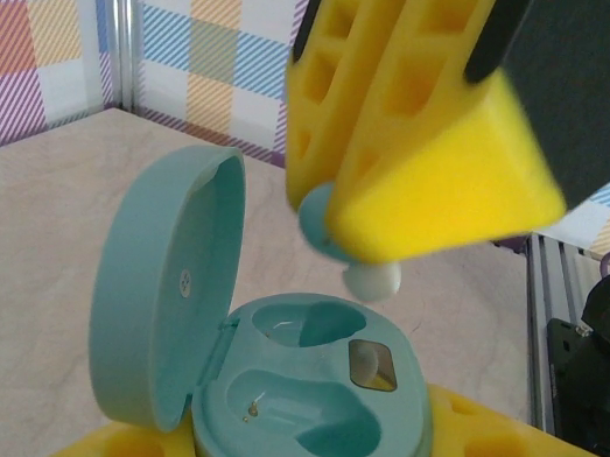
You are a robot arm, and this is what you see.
<question>Which is closer to the camera if you compare pixel (105, 311) and the earbud near (355, 266)?</question>
<answer>pixel (105, 311)</answer>
<question>Camera-to-open light blue charging case near (315, 431) range in centimetres?</question>
<answer>approximately 7.2 cm</answer>
<question>Please estimate how far the earbud near (355, 266) lies from the open light blue charging case near (315, 431). Report lengths in centimetres.</question>
<answer>approximately 3.1 cm</answer>
<question>I want to know how far pixel (338, 142) is from the camera. Report lengths in centimetres.</question>
<answer>approximately 9.1 cm</answer>
<question>Next: pixel (34, 260) or pixel (339, 82), which is closer to the camera?</question>
<answer>pixel (339, 82)</answer>
<question>Pixel (190, 456) nearer to the lens than pixel (575, 394)? Yes or no?</question>
<answer>yes</answer>
<question>Camera distance of pixel (521, 451) in centimetres?</question>
<answer>approximately 6.4 cm</answer>
<question>Please estimate how far pixel (34, 260) lies from pixel (521, 451). Report lengths in centimetres.</question>
<answer>approximately 49.2 cm</answer>
